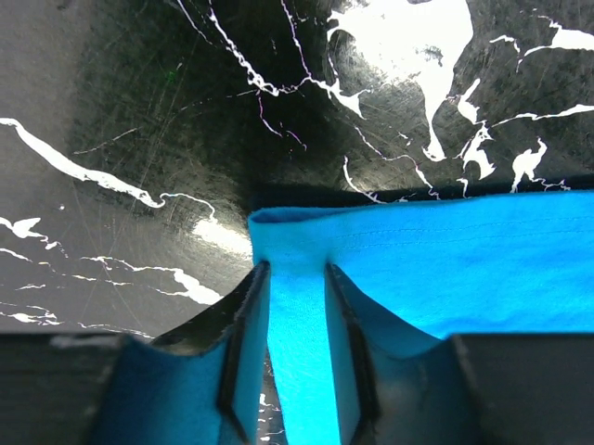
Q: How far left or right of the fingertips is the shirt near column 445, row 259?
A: right: 2.4 inches
